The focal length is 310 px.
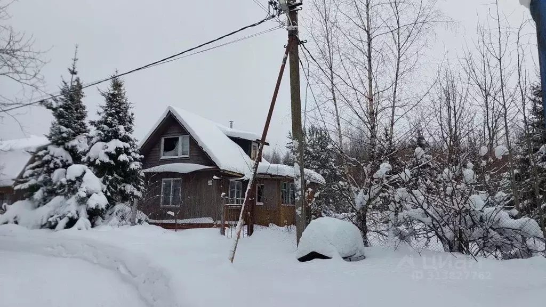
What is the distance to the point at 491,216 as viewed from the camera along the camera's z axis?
4.95 meters

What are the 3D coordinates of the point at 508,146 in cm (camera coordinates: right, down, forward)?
(532, -16, 695)

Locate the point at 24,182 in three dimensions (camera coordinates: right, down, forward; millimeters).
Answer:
(-4154, 476, 5148)

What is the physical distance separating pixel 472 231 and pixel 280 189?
1110 centimetres

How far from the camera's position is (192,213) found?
1434cm

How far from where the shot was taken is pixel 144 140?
50.6 feet

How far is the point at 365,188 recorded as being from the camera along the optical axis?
6820 millimetres

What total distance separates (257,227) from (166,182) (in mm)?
5313

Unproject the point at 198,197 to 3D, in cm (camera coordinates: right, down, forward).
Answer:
(-348, 206, 1443)

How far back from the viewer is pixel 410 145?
7137 mm

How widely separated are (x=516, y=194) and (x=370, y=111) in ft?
11.4

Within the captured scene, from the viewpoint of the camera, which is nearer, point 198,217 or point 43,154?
point 43,154

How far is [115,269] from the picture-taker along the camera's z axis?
16.3 feet

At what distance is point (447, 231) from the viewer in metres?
5.10

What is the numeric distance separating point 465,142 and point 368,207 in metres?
2.27

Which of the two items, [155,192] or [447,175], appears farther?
[155,192]

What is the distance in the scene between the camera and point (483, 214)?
4.94 metres

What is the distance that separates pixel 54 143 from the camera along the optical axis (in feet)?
19.2

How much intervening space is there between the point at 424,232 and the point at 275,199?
416 inches

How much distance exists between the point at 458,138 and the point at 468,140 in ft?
1.62

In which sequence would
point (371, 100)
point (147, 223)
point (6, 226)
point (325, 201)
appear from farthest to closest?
point (147, 223) → point (325, 201) → point (371, 100) → point (6, 226)

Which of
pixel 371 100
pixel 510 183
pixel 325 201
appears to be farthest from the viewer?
pixel 325 201

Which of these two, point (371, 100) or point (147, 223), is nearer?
point (371, 100)
